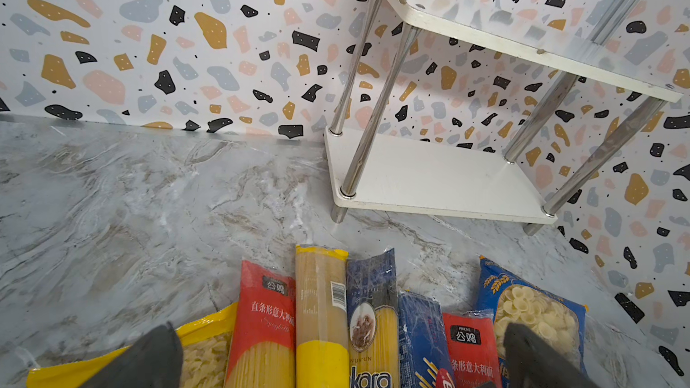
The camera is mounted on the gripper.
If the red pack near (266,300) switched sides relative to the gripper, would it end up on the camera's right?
yes
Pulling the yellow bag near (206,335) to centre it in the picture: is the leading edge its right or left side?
right
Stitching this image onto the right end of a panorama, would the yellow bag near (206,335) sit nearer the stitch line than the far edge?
yes
